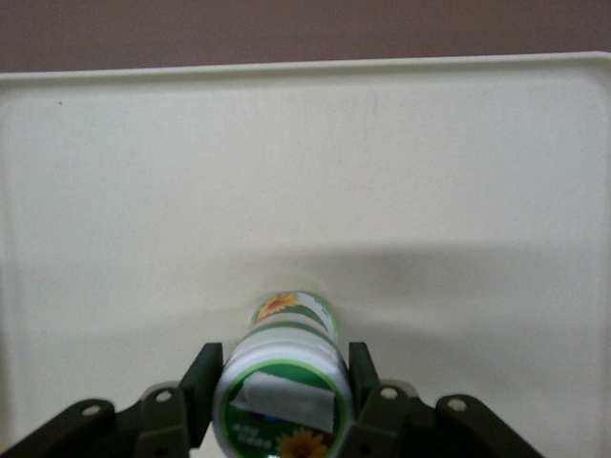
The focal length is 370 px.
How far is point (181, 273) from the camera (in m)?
0.219
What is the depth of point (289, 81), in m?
0.209
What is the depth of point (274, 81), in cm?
20.9
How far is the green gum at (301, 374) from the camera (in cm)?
13.2
